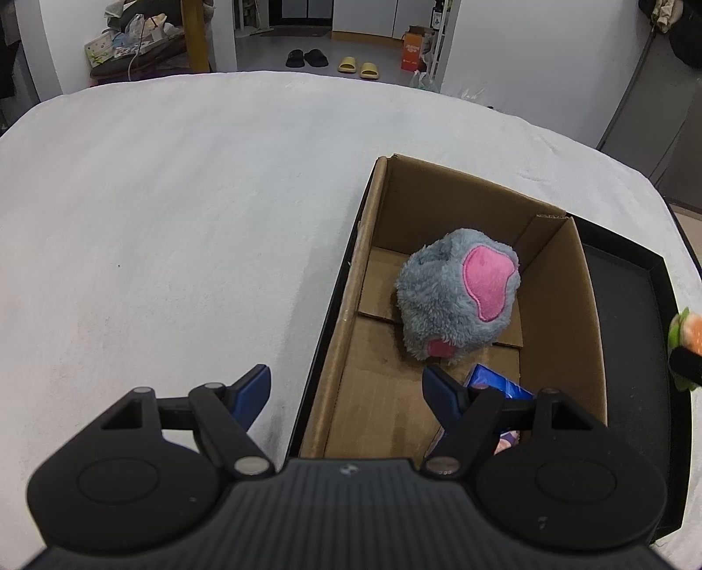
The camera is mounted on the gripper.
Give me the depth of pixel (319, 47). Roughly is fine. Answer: 1.92 m
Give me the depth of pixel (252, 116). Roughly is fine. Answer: 0.44 m
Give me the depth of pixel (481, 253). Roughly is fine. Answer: 0.19 m
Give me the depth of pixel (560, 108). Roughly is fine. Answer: 1.17 m
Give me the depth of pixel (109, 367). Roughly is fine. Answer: 0.22 m
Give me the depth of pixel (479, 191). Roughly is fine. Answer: 0.22 m
